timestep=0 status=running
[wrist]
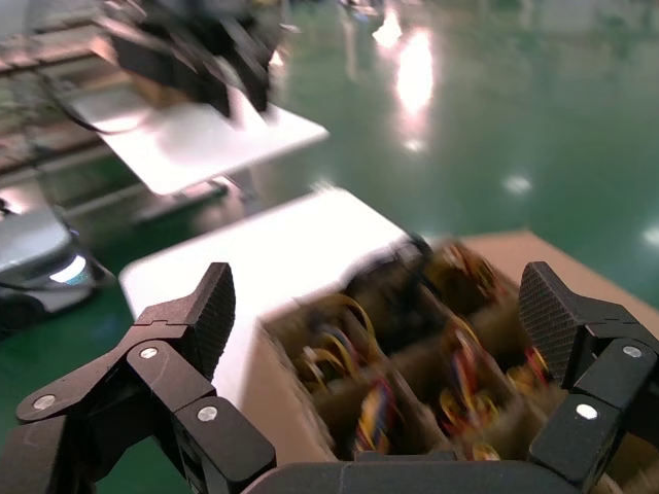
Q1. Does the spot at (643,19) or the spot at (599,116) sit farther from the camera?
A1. The spot at (643,19).

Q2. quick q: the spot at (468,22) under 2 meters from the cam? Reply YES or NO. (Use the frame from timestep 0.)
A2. NO.

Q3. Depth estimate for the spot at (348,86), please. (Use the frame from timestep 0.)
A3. ~3.67 meters.

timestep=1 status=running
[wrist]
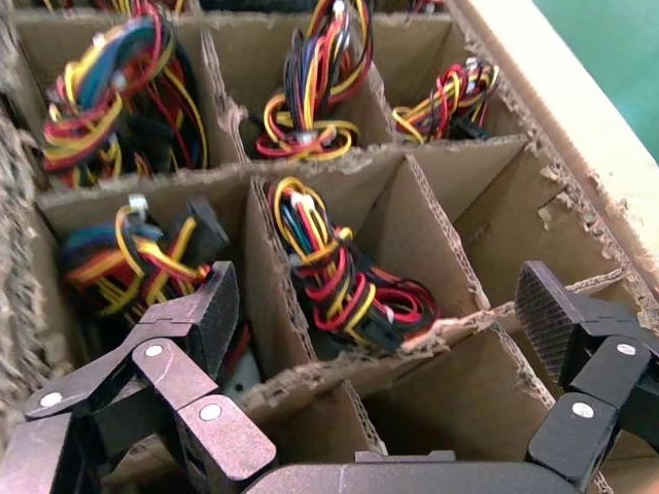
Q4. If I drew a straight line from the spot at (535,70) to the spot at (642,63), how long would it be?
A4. ~2.33 meters.

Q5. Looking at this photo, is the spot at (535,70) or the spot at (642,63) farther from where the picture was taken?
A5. The spot at (642,63).

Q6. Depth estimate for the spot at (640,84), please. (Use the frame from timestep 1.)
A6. ~1.98 meters.

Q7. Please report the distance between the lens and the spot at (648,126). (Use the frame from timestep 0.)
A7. ~2.67 meters.

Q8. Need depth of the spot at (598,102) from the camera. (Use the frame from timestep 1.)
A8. ~0.33 meters.

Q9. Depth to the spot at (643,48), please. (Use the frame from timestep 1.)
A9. ~2.16 meters.

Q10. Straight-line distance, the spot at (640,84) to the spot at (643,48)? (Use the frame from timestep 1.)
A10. ~0.34 meters.

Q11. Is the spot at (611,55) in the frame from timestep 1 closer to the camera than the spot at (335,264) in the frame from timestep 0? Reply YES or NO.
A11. NO.

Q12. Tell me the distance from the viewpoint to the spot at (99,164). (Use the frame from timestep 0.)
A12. ~2.76 meters.

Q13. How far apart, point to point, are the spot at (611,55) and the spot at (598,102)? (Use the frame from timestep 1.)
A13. ~2.19 meters.

